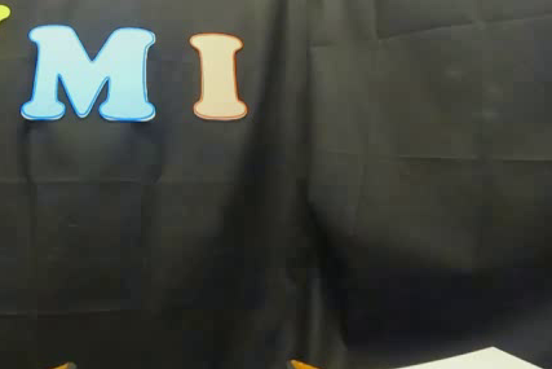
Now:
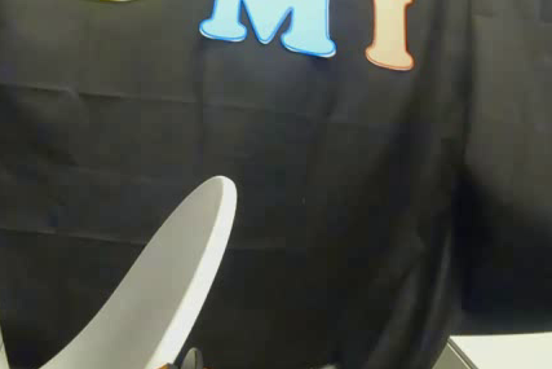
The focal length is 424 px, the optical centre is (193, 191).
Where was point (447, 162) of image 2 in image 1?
[301, 202]
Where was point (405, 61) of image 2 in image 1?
[237, 109]
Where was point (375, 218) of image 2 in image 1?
[231, 268]
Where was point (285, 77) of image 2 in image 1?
[107, 146]
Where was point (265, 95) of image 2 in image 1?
[89, 166]
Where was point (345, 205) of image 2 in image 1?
[192, 260]
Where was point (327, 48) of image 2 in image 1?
[147, 112]
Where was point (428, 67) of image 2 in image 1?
[268, 110]
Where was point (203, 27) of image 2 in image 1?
[24, 110]
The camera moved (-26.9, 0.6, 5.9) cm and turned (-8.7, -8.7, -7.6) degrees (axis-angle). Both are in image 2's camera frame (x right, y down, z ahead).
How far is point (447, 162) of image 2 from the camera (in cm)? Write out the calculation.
Match in image 1: (301, 202)
Lens distortion: too large to triangulate
Depth: about 111.8 cm
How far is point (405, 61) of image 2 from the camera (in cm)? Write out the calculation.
Match in image 1: (237, 109)
Lens distortion: too large to triangulate
Depth: about 111.0 cm
